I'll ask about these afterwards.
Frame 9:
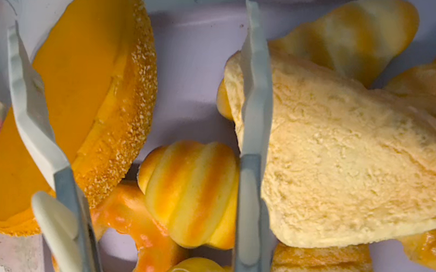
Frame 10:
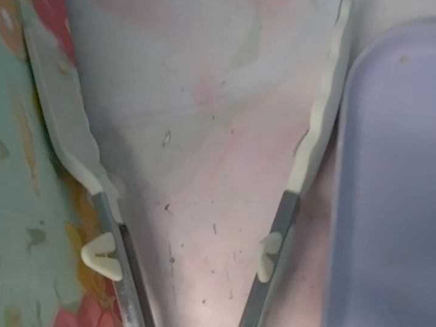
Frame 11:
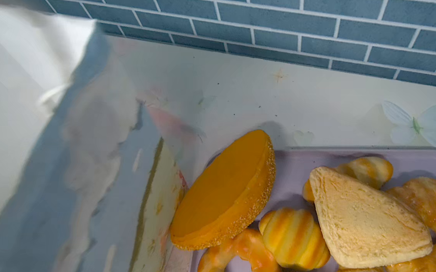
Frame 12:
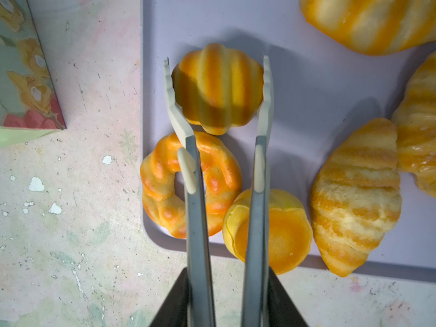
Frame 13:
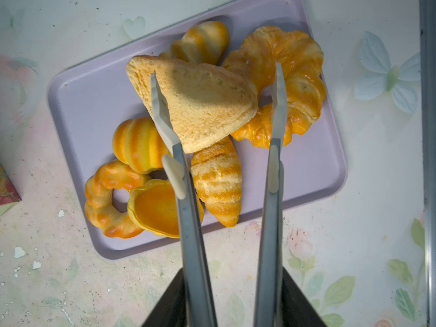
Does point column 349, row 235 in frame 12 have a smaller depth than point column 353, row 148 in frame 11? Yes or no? Yes
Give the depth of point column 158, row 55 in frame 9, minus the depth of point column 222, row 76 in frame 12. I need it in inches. 6.1 in
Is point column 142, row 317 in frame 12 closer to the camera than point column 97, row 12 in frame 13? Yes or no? Yes
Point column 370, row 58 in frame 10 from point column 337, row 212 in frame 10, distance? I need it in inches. 3.0 in
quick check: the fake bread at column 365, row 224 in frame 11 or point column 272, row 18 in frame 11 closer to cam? The fake bread at column 365, row 224 in frame 11
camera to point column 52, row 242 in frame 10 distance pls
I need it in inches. 6.7 in
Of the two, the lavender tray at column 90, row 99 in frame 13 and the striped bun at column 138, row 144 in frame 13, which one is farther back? The lavender tray
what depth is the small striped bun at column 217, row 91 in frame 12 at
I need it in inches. 5.8 in
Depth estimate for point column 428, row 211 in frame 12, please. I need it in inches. 7.0 in
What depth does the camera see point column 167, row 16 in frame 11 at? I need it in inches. 22.3 in
